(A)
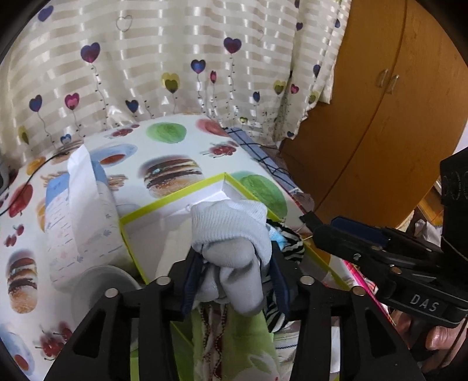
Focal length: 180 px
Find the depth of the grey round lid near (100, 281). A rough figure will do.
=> 10 cm
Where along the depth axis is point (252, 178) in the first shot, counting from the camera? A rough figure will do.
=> 29 cm
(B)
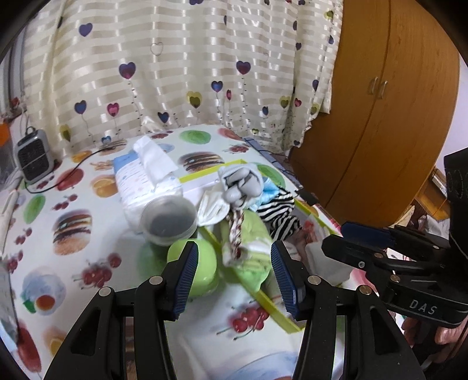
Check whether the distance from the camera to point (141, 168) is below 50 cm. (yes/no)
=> yes
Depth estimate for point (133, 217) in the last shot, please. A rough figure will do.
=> 21 cm
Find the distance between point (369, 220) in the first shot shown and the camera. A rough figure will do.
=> 70 cm
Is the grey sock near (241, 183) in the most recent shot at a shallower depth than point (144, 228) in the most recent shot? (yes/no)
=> no
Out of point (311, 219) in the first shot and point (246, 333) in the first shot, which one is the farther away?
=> point (311, 219) in the first shot
